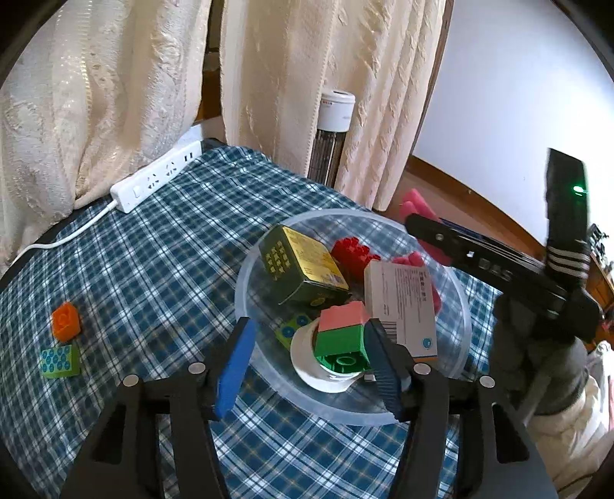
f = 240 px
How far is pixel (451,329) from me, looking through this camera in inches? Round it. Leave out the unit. 9
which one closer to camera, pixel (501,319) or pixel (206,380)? pixel (206,380)
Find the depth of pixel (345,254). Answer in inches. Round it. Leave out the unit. 9
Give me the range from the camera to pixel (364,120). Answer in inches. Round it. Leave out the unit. 27
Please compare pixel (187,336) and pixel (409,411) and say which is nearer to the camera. pixel (409,411)
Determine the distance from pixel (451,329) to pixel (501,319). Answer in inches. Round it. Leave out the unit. 4
